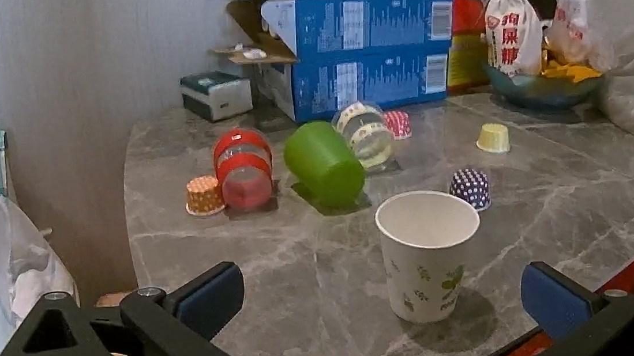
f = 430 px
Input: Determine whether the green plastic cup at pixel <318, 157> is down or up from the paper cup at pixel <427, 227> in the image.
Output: up
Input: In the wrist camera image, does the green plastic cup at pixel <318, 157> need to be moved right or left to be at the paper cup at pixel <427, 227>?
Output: right
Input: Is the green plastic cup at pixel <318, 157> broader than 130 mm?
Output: no
